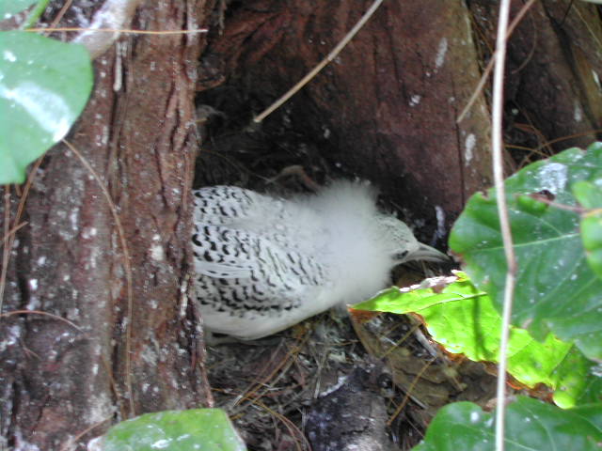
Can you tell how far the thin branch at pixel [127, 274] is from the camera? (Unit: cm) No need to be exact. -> roughly 103 cm
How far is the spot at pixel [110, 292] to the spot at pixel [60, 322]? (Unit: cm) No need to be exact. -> roughly 5 cm
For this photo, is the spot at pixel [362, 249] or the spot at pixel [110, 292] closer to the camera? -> the spot at pixel [110, 292]
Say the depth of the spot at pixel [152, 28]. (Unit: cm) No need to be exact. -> roughly 105 cm
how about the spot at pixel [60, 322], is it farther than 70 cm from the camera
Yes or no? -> yes
